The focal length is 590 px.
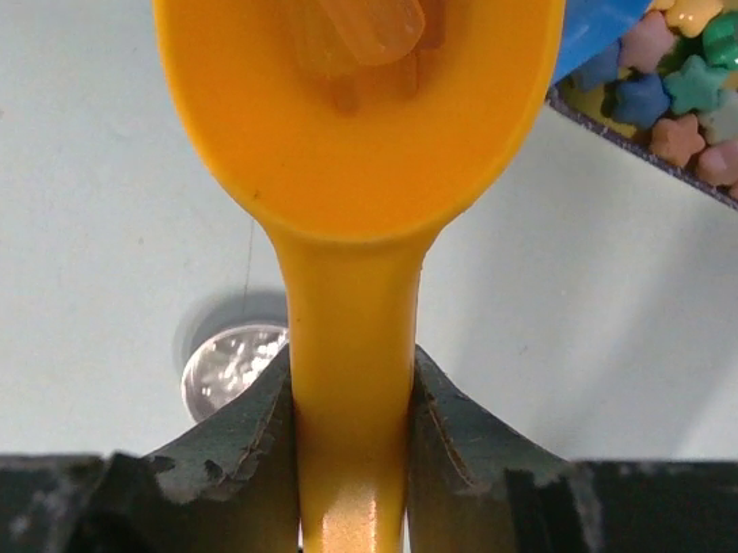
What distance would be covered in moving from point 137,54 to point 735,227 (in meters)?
0.297

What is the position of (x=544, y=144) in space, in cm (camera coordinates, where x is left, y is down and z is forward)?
(-8.2, -6.2, 27.5)

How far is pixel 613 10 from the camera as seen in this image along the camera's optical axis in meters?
0.150

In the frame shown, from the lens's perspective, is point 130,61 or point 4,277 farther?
point 4,277

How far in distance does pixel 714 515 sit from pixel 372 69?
8.5 cm

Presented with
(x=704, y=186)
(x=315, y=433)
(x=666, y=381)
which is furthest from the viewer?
(x=666, y=381)

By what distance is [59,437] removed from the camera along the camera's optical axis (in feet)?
1.096

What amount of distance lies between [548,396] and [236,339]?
0.177 meters

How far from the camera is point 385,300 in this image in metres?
0.102

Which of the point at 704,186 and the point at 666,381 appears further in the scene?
the point at 666,381

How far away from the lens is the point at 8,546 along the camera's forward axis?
0.031 metres

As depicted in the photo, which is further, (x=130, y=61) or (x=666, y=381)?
(x=666, y=381)

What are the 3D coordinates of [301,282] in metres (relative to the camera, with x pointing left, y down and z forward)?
(0.012, 0.001, 0.101)

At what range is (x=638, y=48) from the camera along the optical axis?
24.4cm

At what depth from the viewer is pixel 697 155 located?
26.4 cm

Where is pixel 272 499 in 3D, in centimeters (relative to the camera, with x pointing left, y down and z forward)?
(1.5, 3.4, 8.9)

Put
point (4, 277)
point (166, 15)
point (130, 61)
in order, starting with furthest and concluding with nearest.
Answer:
1. point (4, 277)
2. point (130, 61)
3. point (166, 15)

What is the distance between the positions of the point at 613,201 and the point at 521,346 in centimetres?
8.9

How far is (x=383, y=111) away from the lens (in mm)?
100

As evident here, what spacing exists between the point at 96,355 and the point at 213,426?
253 mm

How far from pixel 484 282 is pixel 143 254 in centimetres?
17.4

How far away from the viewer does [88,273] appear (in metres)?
0.293

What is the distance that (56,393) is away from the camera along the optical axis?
1.055 feet
